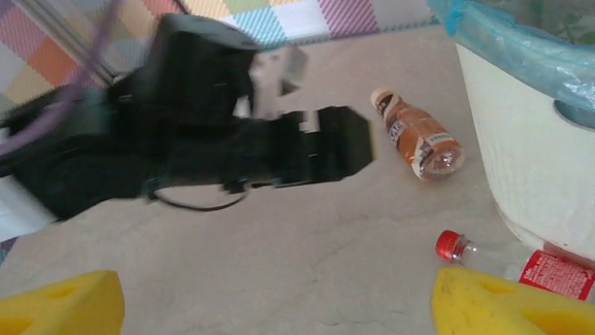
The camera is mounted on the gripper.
The position of the red-and-white label @ x=548, y=272, relative to the red cap @ x=450, y=238 in the camera's left/right, up/down and forward/back directions, is 5 cm right, 1 cm down and 7 cm back.
The bottle @ x=420, y=138 sits, compared with the red-and-white label @ x=548, y=272, to the left in the photo.
In image terms, the vertical direction the bottle @ x=420, y=138 must move to reach the red-and-white label @ x=548, y=272 is down.
